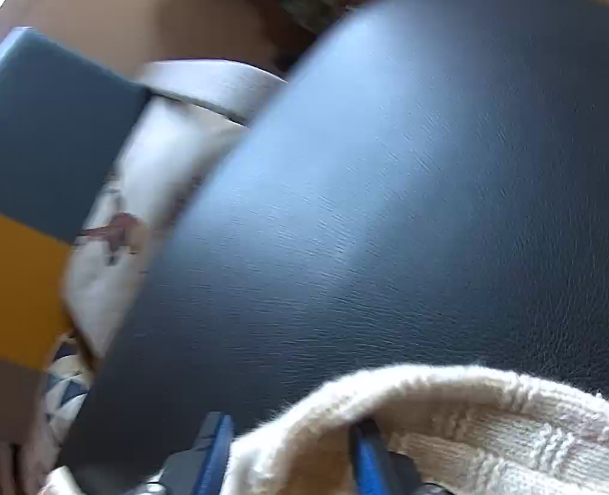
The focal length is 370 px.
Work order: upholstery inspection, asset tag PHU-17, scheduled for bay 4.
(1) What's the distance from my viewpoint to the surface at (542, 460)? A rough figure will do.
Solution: About 80 millimeters from the camera.
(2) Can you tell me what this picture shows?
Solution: A gripper is at a cream knitted fabric on a black leather-like surface, with a pale item bearing a brown animal-like print and a blue and orange panel off to the side.
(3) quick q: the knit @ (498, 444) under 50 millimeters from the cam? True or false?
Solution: False
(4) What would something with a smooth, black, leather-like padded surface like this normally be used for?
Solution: Probably sitting or resting on
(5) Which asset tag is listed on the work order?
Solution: PHU-17
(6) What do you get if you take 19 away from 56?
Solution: Taking 19 away from 56 leaves 37.
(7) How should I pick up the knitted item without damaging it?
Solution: Gently, without snagging or stretching it
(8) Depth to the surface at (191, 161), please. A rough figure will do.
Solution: The camera is 569 millimeters from the surface at (191, 161).
